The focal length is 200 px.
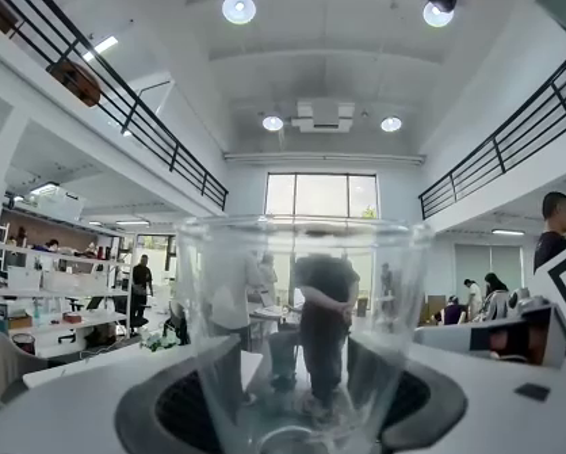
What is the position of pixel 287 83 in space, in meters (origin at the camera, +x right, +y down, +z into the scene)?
(0.102, -3.816, 4.841)

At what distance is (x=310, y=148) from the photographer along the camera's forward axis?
5998 mm

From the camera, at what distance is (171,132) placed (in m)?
3.61

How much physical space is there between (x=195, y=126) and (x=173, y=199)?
89.82 inches

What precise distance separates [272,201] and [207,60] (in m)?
4.34

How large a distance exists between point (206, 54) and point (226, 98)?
1375mm

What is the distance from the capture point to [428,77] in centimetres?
386.5

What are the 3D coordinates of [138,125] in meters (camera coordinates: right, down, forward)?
(-2.404, -1.712, 2.857)

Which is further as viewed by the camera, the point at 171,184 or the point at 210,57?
the point at 210,57

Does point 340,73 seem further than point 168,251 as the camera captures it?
No

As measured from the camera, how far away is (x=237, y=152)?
6419mm

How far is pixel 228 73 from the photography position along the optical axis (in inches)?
182.89

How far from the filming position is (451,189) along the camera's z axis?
13.554 ft

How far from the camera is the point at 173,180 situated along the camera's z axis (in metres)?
3.54

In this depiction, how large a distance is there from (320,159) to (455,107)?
156.32 inches

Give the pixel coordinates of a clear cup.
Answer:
(297,365)

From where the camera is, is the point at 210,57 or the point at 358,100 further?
the point at 358,100

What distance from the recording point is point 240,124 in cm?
626.5
